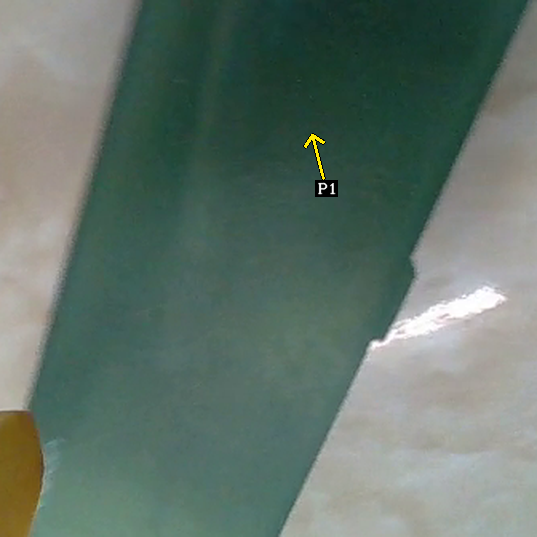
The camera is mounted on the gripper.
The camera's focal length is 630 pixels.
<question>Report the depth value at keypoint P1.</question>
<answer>Close to 125 mm.</answer>
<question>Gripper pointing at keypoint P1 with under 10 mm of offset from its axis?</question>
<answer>no</answer>
